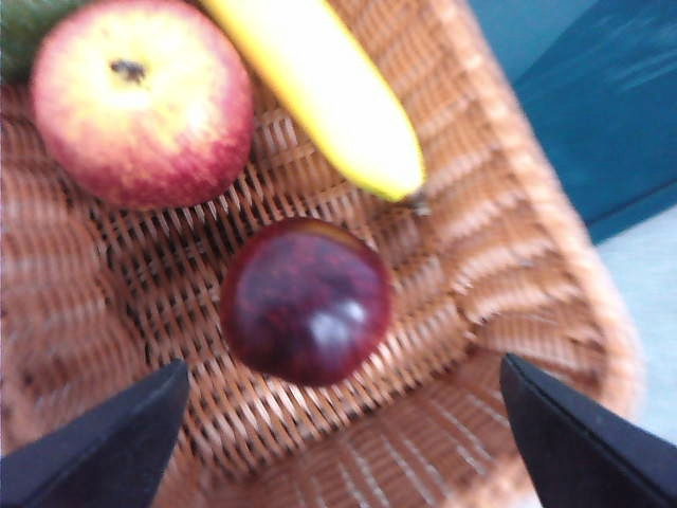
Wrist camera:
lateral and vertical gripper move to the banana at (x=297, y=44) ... Left: 1.9 cm, then up: 8.1 cm
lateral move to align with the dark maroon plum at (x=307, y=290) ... Left: 1.3 cm
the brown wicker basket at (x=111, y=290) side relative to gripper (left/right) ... Left
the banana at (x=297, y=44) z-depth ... 18.3 cm
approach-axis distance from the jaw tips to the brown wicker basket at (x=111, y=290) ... 7.3 cm
